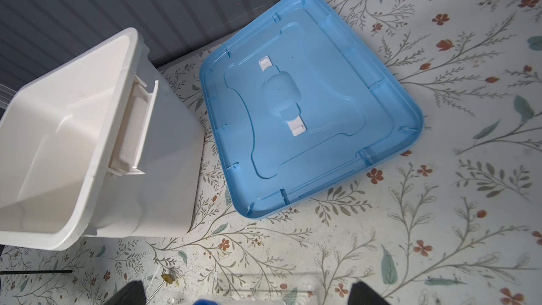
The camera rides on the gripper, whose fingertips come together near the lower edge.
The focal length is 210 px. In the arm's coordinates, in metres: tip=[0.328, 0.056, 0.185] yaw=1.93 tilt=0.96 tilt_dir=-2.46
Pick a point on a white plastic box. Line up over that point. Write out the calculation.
White plastic box: at (127, 185)
Going straight down, the gripper lands at: (307, 281)
Error right in the picture: about -0.148 m
Error up in the picture: about 0.086 m
Picture right, in the arm's axes = (cos(yaw), sin(yaw)) = (cos(1.93), sin(1.93)) = (-0.352, 0.936)
Picture up, in the arm's axes = (-sin(yaw), cos(yaw)) = (-0.936, -0.352)
Move = error right * picture right + error up * picture up = -0.148 * (-0.352, 0.936) + 0.086 * (-0.936, -0.352) = (-0.028, -0.169) m
Target = tip + move = (0.328, 0.056) + (-0.028, -0.169) = (0.300, -0.113) m
Distance to move = sqrt((-0.028)^2 + (-0.169)^2) = 0.171 m
Lined up before moving (within 0.02 m)? 0.171 >= 0.02, so no
